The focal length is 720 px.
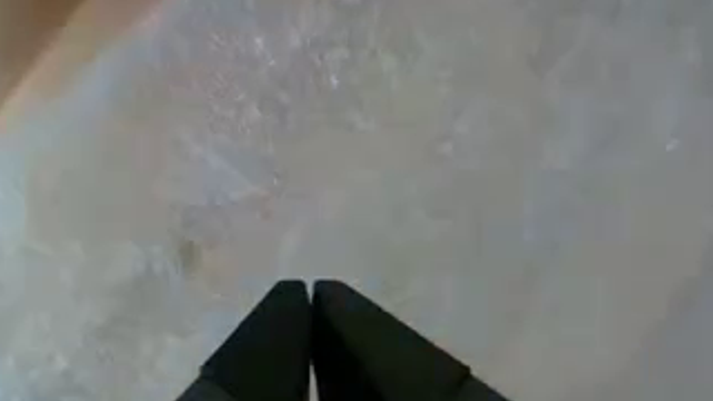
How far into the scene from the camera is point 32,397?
10.37 inches

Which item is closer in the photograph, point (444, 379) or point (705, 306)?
point (444, 379)

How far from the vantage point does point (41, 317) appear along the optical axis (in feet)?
0.887

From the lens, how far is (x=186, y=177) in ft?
0.942

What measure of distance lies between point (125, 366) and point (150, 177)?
0.248 feet

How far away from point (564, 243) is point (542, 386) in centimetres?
5.5

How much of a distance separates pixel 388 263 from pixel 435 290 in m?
0.020

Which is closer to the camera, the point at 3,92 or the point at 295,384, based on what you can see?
the point at 295,384

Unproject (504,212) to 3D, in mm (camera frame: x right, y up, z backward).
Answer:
(56, -5, -294)

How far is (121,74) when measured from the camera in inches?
11.58

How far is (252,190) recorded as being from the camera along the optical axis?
28.8 cm

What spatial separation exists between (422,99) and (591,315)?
105mm

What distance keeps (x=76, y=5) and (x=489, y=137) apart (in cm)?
18.4

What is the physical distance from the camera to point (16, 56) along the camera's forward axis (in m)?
0.292

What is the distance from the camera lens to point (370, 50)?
30.5 cm

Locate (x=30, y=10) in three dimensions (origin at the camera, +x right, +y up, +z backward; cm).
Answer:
(-14.3, 8.4, -29.7)

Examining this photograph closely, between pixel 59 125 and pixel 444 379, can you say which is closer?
pixel 444 379

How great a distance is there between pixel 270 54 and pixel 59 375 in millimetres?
155

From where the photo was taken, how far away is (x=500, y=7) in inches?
12.33

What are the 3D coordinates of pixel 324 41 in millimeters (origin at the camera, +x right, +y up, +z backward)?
(-14, 67, -304)

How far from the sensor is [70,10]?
0.980 feet
